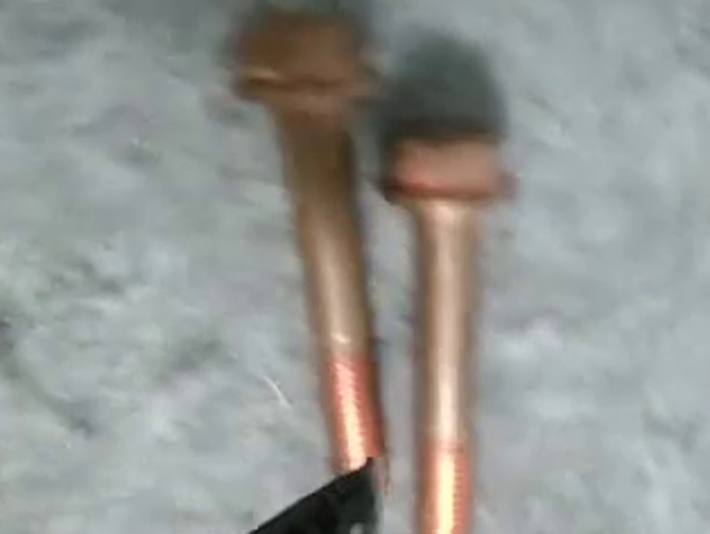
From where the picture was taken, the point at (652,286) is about 16cm away.
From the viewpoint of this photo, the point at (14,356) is 16cm away.
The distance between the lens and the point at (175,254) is 16cm.
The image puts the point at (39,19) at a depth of 15cm.
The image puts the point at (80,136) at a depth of 15cm.
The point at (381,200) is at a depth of 16cm.
